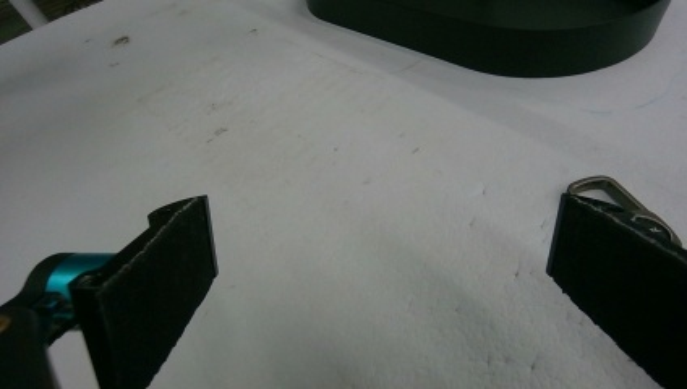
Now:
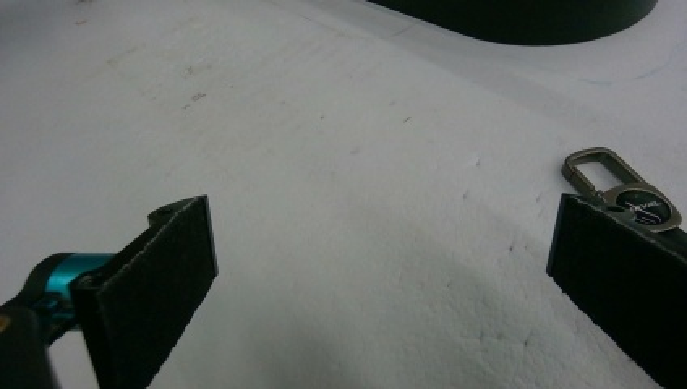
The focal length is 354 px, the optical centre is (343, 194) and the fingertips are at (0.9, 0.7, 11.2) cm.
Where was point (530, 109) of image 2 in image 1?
[533, 139]
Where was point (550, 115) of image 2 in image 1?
[552, 145]
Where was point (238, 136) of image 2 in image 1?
[258, 168]
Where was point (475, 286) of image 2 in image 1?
[482, 310]
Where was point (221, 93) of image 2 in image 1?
[242, 127]
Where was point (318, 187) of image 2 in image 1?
[332, 215]
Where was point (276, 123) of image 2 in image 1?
[292, 156]
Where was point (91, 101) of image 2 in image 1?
[123, 137]
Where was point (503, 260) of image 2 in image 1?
[509, 285]
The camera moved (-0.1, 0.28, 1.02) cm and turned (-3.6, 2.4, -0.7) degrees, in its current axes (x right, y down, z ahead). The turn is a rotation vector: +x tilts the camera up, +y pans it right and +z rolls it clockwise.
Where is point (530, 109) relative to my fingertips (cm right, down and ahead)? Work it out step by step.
Same point in image 1: (533, 139)
Lens distortion: small
With the camera's turn undone = (533, 139) rotated by (3.6, -2.4, 0.7) degrees = (517, 120)
Parallax in x = 517 - 530 = -13 px
Pixels from centre = 517 - 343 = 174 px
Depth = (focal length × move right - pixels from centre × move ahead) / parallax = (354 × (-0.1) - 174 × 1.02) / (-13) = (-35.4 - 177.48) / (-13) = -212.88 / (-13) = 16.4 cm
Right of the camera = (x - centre x) × depth / focal length = (530 - 343) × 16.4 / 354 = 8.7 cm
Down from the camera = (y - centre y) × depth / focal length = (109 - 194) × 16.4 / 354 = -3.9 cm
From the fingertips = (right, down, depth) - fingertips = (8.7, -3.9, 16.4) - (0.9, 0.7, 11.2) = (7.8, -4.6, 5.2) cm
Between the fingers? no
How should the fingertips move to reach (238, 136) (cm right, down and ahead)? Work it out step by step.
Same point in image 1: (258, 168)
Lens distortion: small
With the camera's turn undone = (258, 168) rotated by (3.6, -2.4, 0.7) degrees = (242, 144)
Parallax in y = 144 - 136 = 8 px, too small to triangulate
Depth by eye ≈ 18.5 cm
Right of the camera = (x - centre x) × depth / focal length = (238 - 343) × 18.5 / 354 = -5.5 cm
Down from the camera = (y - centre y) × depth / focal length = (136 - 194) × 18.5 / 354 = -3.0 cm
From the fingertips = (right, down, depth) - fingertips = (-5.5, -3.0, 18.5) - (0.9, 0.7, 11.2) = (-6.4, -3.7, 7.3) cm
Between the fingers? no
